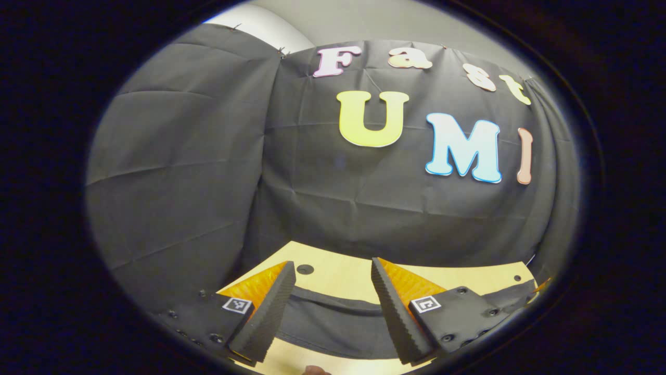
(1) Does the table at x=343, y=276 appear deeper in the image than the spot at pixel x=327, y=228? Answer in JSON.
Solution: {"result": false}
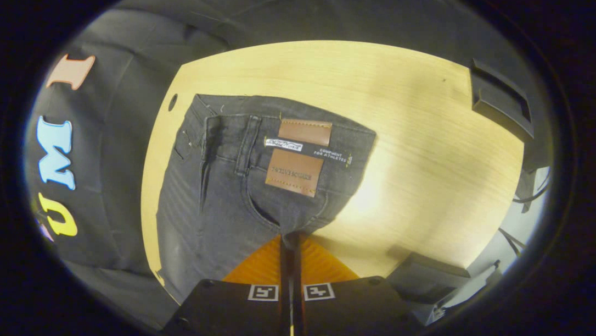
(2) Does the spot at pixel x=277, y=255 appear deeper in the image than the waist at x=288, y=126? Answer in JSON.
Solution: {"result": false}
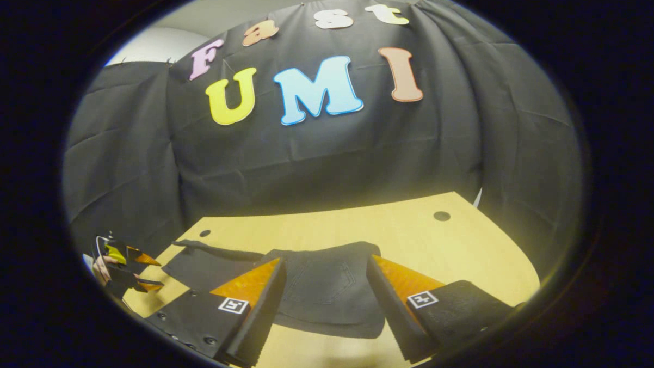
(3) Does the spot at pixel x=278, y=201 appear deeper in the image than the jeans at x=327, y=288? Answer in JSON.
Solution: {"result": true}
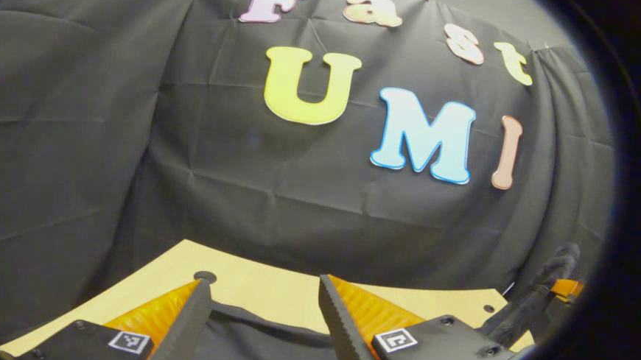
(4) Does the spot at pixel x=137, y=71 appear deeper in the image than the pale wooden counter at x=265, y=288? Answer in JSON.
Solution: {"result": true}
